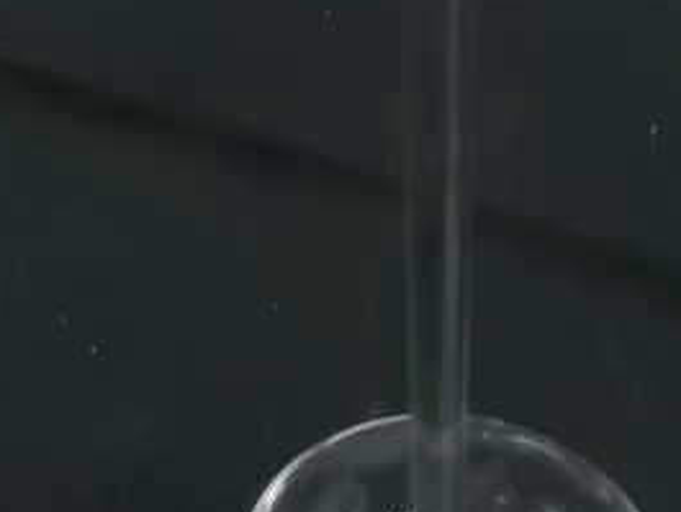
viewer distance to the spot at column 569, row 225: 18.4 inches.
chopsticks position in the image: Not in frame.
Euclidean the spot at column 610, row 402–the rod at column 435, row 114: 4.9 inches.
